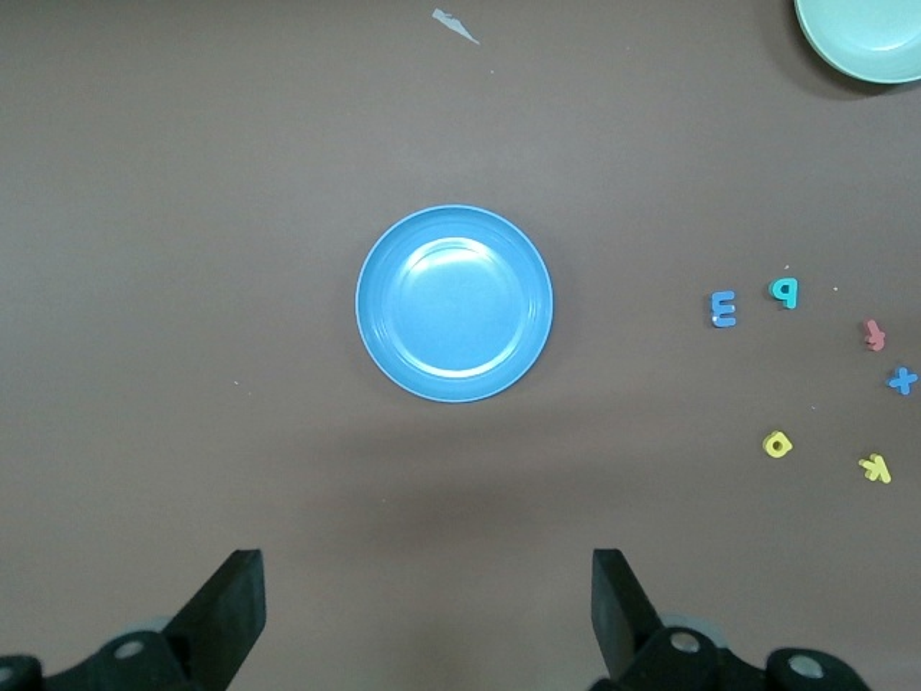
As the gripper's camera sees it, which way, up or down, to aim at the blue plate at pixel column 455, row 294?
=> Up
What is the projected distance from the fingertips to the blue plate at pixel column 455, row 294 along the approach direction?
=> 16.5 inches
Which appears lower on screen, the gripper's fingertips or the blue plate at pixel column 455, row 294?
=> The gripper's fingertips
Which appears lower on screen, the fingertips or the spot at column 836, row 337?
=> The fingertips
